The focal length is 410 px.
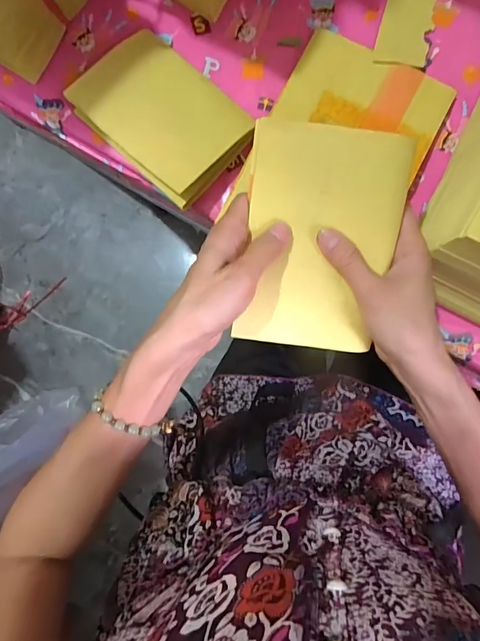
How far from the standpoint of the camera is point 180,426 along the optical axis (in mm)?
564

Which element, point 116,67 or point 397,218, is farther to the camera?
point 116,67

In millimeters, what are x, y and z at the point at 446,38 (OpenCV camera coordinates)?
(221, -302, 422)

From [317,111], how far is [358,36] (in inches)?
3.99

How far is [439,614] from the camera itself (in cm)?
24.0

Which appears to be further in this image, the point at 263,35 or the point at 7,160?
the point at 7,160

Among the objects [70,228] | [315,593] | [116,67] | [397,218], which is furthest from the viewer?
[70,228]

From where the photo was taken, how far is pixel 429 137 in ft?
1.316

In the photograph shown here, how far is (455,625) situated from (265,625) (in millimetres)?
107

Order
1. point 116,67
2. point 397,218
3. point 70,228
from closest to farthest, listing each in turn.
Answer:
point 397,218 → point 116,67 → point 70,228

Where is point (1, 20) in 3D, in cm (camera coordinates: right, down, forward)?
(-21.4, -27.0, 37.0)

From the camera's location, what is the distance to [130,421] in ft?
0.995

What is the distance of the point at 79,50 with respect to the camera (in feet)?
1.458

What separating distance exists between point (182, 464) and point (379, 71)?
19.64 inches

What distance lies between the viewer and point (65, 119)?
0.446m

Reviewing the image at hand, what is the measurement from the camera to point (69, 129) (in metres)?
0.452

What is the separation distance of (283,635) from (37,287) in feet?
3.994

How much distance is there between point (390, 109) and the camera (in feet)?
1.348

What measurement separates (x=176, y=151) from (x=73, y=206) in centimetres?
91.1

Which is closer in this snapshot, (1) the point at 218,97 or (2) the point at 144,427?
(2) the point at 144,427

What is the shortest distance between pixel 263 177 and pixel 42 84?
0.313 m

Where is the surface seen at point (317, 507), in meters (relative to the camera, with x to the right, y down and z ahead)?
(0.064, 0.154, 0.344)

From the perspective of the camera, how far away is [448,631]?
0.229 m
